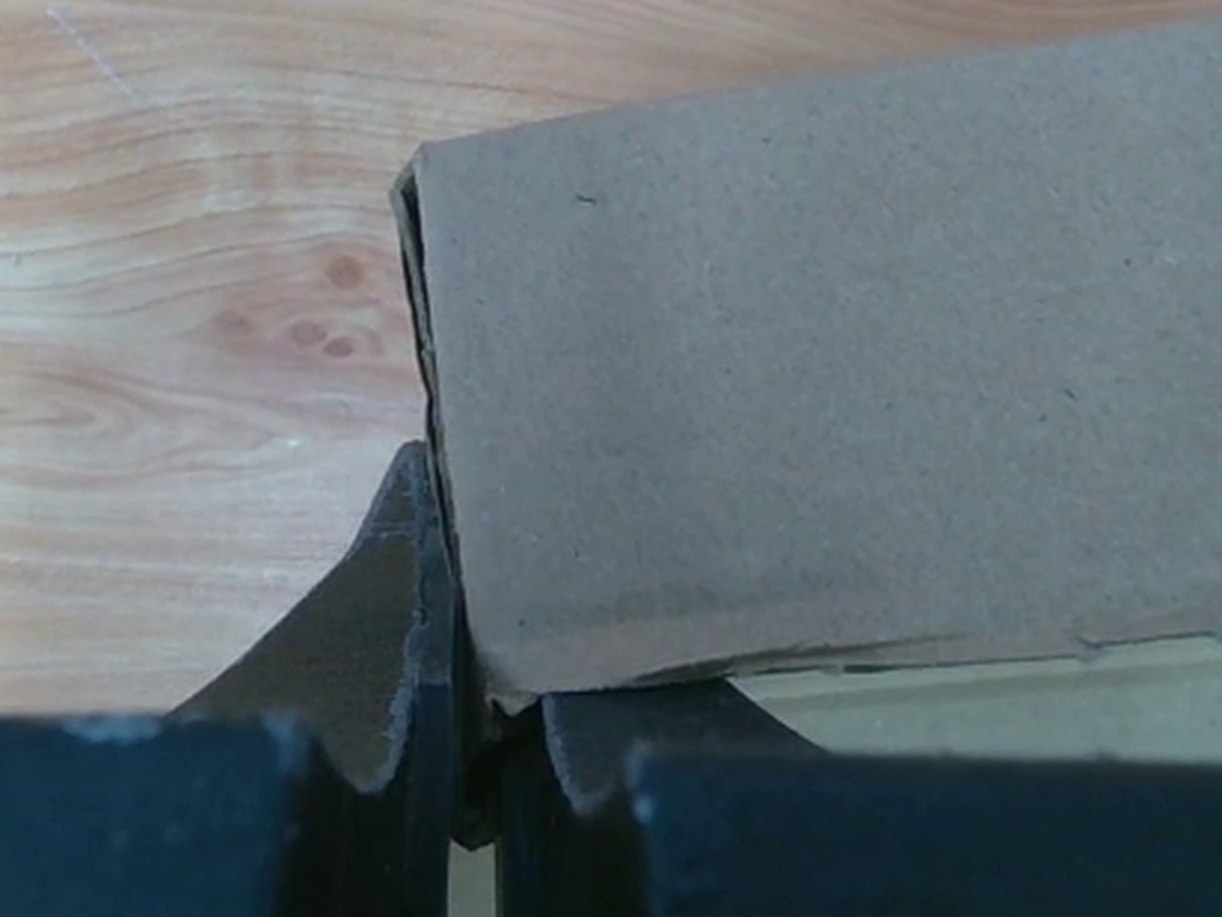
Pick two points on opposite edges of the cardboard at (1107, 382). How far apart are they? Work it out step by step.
Actual size ≈ 4.5 cm
Edge pixels: (1057, 46), (1146, 636)
Apparent size = √((1146 - 1057)² + (636 - 46)²) = 597 px
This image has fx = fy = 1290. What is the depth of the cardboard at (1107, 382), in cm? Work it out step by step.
Distance = focal length × actual size / apparent size = 1290 × 4.5 / 597 = 9.7 cm
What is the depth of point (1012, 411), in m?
0.094
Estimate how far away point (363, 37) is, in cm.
19.9
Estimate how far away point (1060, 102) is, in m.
0.099
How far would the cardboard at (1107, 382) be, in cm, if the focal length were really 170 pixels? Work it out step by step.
Distance = focal length × actual size / apparent size = 170 × 4.5 / 597 = 1.3 cm
